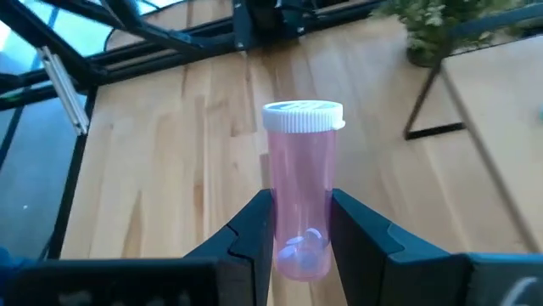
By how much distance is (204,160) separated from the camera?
0.418 meters

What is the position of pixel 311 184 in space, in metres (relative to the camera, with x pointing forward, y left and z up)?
(0.094, -0.012, -0.010)

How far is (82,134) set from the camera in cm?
49.1

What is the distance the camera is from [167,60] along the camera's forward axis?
1.671 ft

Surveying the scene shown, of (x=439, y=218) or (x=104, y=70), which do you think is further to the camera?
(x=104, y=70)

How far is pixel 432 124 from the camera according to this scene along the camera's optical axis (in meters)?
0.369

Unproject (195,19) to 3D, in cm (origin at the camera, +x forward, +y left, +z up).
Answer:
(56.0, 16.7, 27.4)

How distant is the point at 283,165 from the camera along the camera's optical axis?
0.094 m

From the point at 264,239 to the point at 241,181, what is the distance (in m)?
0.323

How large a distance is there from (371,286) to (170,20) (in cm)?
64.7

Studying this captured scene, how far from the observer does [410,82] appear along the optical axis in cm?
40.5

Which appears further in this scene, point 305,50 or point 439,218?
point 305,50

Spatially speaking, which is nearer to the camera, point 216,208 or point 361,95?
point 216,208

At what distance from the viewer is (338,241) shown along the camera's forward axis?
0.090 metres

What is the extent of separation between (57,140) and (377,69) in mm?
598

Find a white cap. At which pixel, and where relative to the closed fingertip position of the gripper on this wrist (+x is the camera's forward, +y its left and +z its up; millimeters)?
(303,117), offset (-24, 2, 29)

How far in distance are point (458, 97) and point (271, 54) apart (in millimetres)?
328

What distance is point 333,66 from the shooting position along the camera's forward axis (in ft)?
1.461
